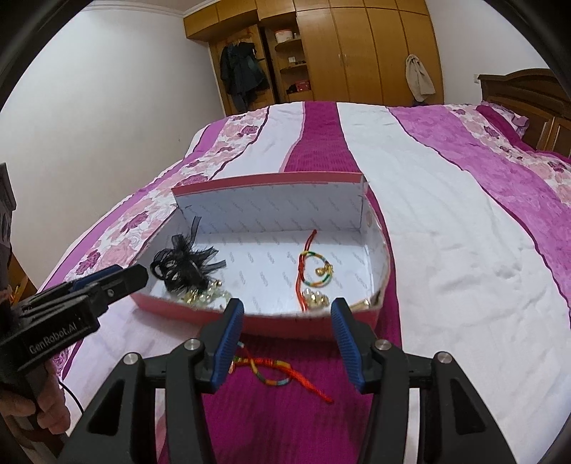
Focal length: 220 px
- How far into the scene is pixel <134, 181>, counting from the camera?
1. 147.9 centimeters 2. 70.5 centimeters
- 1
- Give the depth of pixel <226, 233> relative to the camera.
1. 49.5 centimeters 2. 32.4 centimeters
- 2
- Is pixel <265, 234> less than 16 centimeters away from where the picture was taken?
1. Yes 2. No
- 2
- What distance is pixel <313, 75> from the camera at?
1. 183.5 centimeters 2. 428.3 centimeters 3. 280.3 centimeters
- 1
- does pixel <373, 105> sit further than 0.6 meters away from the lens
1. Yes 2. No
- 1
